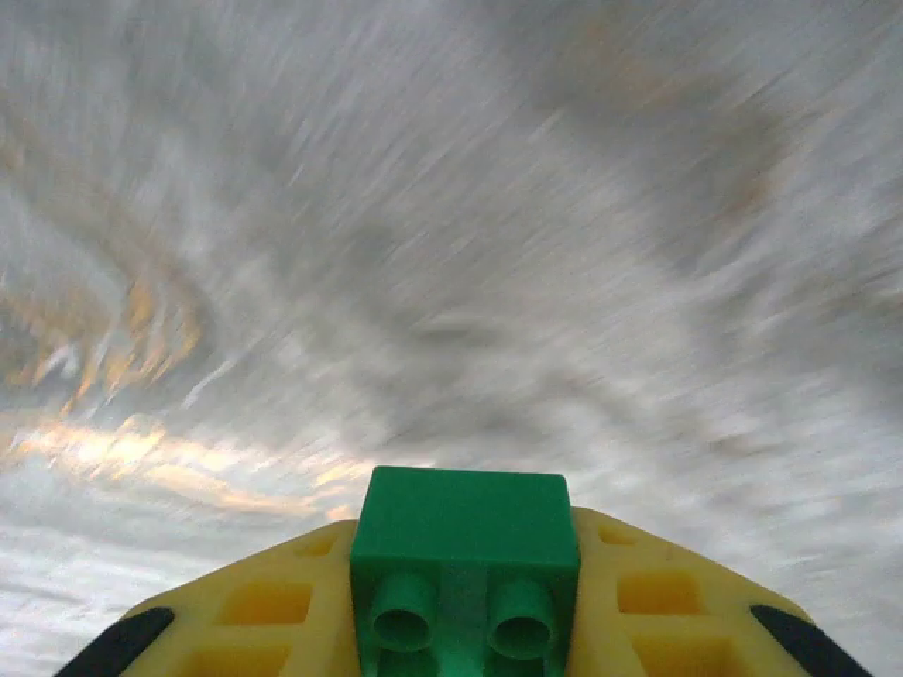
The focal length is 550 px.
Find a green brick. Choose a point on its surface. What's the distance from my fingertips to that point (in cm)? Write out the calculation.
Where the fingertips would meet: at (459, 547), depth ≈ 9.3 cm
Green brick: at (466, 557), depth ≈ 7.3 cm
Ahead = object depth - fingertip depth = 7.3 - 9.3 = -2.0 cm
Right of the fingertips ≈ 0.1 cm
Down from the fingertips ≈ -0.6 cm
Distance = √(ahead² + right² + down²) = √((-2.0)² + 0.1² + (-0.6)²) = 2.1 cm
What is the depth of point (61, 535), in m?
0.145
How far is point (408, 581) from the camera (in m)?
0.073
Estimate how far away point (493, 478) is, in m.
0.088
